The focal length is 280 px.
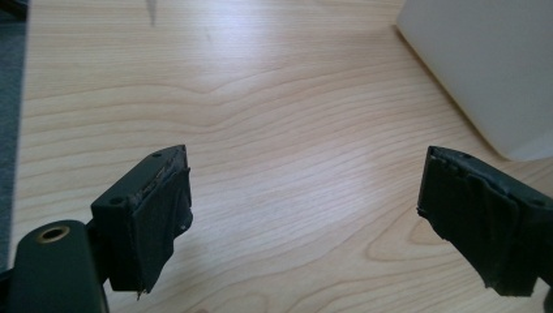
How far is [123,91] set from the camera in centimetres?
15.9

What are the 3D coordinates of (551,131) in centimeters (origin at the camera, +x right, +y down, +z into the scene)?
(15.5, -1.5, 15.9)

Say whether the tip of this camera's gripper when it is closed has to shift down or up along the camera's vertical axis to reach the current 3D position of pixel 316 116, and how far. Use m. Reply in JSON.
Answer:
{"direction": "up", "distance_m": 0.027}

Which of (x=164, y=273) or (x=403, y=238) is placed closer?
(x=164, y=273)

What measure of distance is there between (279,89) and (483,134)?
144 mm

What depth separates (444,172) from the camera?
85 mm

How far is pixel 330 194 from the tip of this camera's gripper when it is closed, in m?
0.05

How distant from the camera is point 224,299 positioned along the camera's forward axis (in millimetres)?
116

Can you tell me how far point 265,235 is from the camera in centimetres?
13.3

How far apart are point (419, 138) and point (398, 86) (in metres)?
0.05

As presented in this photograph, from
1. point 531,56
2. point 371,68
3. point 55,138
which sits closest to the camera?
point 55,138

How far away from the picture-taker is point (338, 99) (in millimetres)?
191

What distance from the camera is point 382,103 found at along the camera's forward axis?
0.651 ft

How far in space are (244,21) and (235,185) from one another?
0.453 feet

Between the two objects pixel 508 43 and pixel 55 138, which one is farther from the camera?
pixel 508 43

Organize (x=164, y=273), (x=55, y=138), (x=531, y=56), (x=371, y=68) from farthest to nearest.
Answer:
(x=371, y=68) > (x=531, y=56) > (x=55, y=138) > (x=164, y=273)

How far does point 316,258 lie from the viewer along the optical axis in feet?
0.43

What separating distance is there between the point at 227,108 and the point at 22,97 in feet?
0.34

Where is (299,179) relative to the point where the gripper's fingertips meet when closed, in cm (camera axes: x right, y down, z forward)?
(0.2, 1.0, 4.1)

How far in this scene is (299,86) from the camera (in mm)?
190

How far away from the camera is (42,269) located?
5.3cm

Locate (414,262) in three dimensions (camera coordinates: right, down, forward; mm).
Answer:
(69, 53, 141)

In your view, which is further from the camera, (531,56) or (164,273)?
(531,56)

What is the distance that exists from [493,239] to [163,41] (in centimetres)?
19.9

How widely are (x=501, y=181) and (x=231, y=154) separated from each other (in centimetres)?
11.5

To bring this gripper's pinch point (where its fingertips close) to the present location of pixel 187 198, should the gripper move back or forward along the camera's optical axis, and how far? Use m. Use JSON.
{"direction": "back", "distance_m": 0.018}

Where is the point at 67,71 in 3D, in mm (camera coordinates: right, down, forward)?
(-118, -48, 158)
